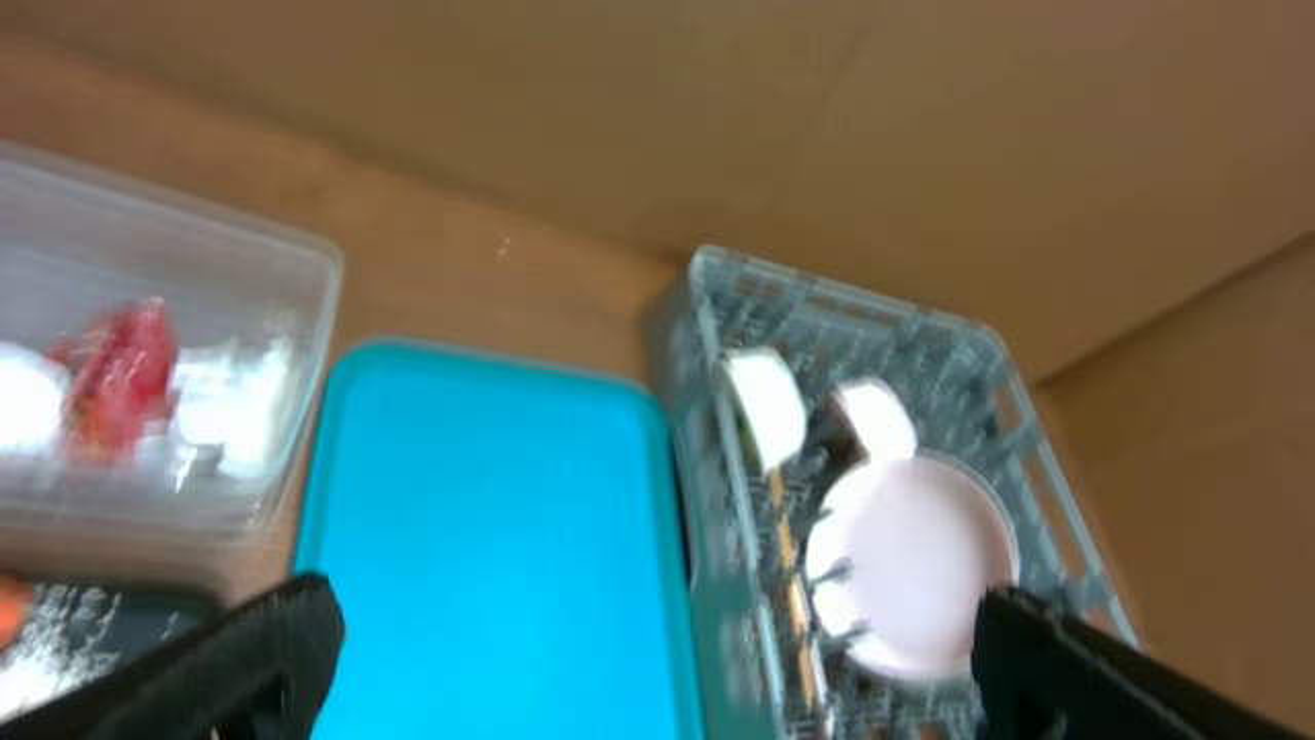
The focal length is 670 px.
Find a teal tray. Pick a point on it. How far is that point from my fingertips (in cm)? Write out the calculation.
Where the fingertips would meet: at (653, 608), depth ≈ 9.5 cm
Teal tray: at (490, 531), depth ≈ 53.4 cm
Ahead = object depth - fingertip depth = 53.4 - 9.5 = 43.9 cm
Right of the fingertips ≈ -13.5 cm
Down from the fingertips ≈ 9.4 cm
Straight-line distance = √(ahead² + right² + down²) = √(43.9² + (-13.5)² + 9.4²) = 46.9 cm
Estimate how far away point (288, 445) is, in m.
0.463
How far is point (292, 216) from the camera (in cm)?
59.5
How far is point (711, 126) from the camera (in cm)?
65.4
